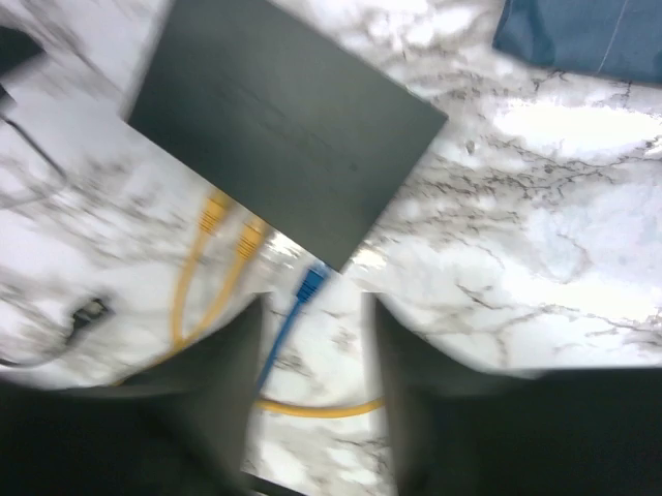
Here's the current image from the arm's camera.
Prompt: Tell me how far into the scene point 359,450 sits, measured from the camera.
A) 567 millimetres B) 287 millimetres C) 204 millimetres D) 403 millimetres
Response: B

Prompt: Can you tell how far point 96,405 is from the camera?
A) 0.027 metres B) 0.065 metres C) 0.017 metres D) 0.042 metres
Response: D

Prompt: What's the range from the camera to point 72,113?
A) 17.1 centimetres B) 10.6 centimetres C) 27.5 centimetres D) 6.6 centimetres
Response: C

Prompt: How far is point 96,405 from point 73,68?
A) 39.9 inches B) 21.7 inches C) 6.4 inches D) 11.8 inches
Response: D

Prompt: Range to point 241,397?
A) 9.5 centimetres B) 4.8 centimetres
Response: A

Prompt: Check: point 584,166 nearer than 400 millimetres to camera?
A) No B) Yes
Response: B

